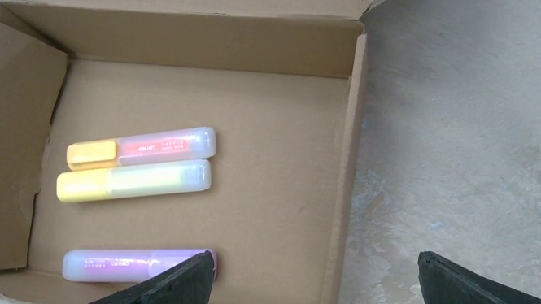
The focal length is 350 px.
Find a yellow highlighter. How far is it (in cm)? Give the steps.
Pixel: (171, 177)
Edge pixels: (56, 188), (211, 174)
Size in the image = √((211 - 56)² + (188 - 174)²) = 156 px
True size ≈ 11.9 cm
Distance = focal length · true size / size in the image = 350 · 11.9 / 156 = 26.7 cm
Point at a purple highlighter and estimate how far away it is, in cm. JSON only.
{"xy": [89, 265], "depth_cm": 25.5}
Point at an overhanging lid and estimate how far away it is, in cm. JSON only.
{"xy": [336, 5], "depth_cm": 20.7}
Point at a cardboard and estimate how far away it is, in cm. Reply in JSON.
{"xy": [252, 72], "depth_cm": 27.2}
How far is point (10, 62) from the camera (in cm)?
25.3
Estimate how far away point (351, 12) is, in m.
0.20
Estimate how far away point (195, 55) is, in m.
0.26
